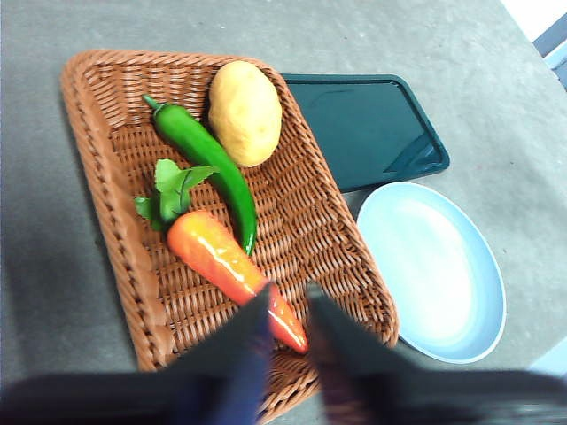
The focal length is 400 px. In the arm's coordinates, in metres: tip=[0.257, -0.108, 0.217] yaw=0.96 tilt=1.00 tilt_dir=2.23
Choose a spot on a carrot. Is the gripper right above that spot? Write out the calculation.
Carrot: pixel (222, 257)
Going straight down, the gripper lands at: (171, 403)
Error right in the image: about 0.014 m
Error up in the image: about 0.090 m
Image right, in the arm's axes = (cos(yaw), sin(yaw)) = (cos(0.96), sin(0.96)) = (0.574, 0.819)
Image up, in the arm's axes = (-sin(yaw), cos(yaw)) = (-0.819, 0.574)
Move = error right * image right + error up * image up = 0.014 * (0.574, 0.819) + 0.090 * (-0.819, 0.574) = (-0.066, 0.063) m
New position = tip + move = (0.257, -0.108) + (-0.066, 0.063) = (0.191, -0.045) m
Length of the move = sqrt((-0.066)^2 + 0.063^2) = 0.091 m
Lined up (within 0.02 m)? 0.091 >= 0.02, so no
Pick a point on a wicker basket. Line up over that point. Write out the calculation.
Wicker basket: pixel (98, 159)
Going straight down, the gripper lands at: (171, 403)
Error right in the image: about -0.081 m
Error up in the image: about 0.135 m
Image right, in the arm's axes = (cos(yaw), sin(yaw)) = (cos(0.96), sin(0.96)) = (0.574, 0.819)
Image up, in the arm's axes = (-sin(yaw), cos(yaw)) = (-0.819, 0.574)
Move = error right * image right + error up * image up = -0.081 * (0.574, 0.819) + 0.135 * (-0.819, 0.574) = (-0.157, 0.011) m
New position = tip + move = (0.257, -0.108) + (-0.157, 0.011) = (0.100, -0.097) m
Length of the move = sqrt((-0.157)^2 + 0.011^2) = 0.157 m
Lined up to begin with (within 0.02 m)? 0.157 >= 0.02, so no
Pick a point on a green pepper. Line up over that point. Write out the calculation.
Green pepper: pixel (232, 187)
Going straight down, the gripper lands at: (171, 403)
Error right in the image: about 0.018 m
Error up in the image: about 0.159 m
Image right, in the arm's axes = (cos(yaw), sin(yaw)) = (cos(0.96), sin(0.96)) = (0.574, 0.819)
Image up, in the arm's axes = (-sin(yaw), cos(yaw)) = (-0.819, 0.574)
Move = error right * image right + error up * image up = 0.018 * (0.574, 0.819) + 0.159 * (-0.819, 0.574) = (-0.120, 0.106) m
New position = tip + move = (0.257, -0.108) + (-0.120, 0.106) = (0.137, -0.002) m
Length of the move = sqrt((-0.120)^2 + 0.106^2) = 0.160 m
Lined up to begin with (within 0.02 m)? 0.160 >= 0.02, so no
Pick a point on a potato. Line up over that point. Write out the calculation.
Potato: pixel (245, 110)
Going straight down, the gripper lands at: (171, 403)
Error right in the image: about 0.015 m
Error up in the image: about 0.213 m
Image right, in the arm's axes = (cos(yaw), sin(yaw)) = (cos(0.96), sin(0.96)) = (0.574, 0.819)
Image up, in the arm's axes = (-sin(yaw), cos(yaw)) = (-0.819, 0.574)
Move = error right * image right + error up * image up = 0.015 * (0.574, 0.819) + 0.213 * (-0.819, 0.574) = (-0.166, 0.135) m
New position = tip + move = (0.257, -0.108) + (-0.166, 0.135) = (0.091, 0.027) m
Length of the move = sqrt((-0.166)^2 + 0.135^2) = 0.214 m
Lined up to begin with (within 0.02 m)? 0.214 >= 0.02, so no
